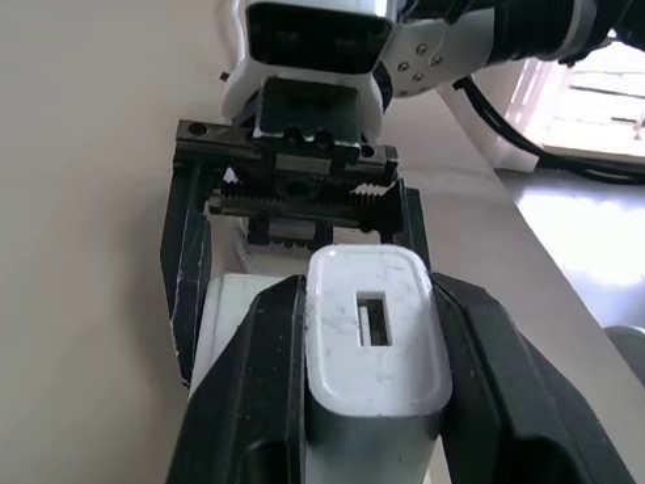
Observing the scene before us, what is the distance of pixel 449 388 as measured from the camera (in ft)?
0.252

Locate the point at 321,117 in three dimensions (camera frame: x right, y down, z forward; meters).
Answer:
(0.000, -0.040, 0.167)

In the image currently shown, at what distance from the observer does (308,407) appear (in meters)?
0.078

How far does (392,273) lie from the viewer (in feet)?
0.315

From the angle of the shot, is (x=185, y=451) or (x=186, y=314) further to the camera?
(x=186, y=314)

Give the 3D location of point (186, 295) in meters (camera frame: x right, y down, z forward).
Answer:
(-0.041, 0.016, 0.155)

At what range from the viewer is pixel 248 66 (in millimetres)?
186

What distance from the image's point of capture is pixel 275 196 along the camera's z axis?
0.181m

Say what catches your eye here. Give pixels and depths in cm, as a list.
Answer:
- white charger (369,390): 7.6 cm

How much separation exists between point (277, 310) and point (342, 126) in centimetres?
9.5

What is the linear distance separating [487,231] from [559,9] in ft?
0.371

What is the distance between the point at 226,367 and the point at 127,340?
12.6 cm

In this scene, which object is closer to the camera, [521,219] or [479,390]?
[479,390]

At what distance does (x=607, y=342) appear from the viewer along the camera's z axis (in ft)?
0.717

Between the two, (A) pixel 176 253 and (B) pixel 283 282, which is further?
(A) pixel 176 253

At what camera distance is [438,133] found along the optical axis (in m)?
0.366

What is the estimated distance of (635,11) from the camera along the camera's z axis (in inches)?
9.87

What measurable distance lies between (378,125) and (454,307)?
124mm
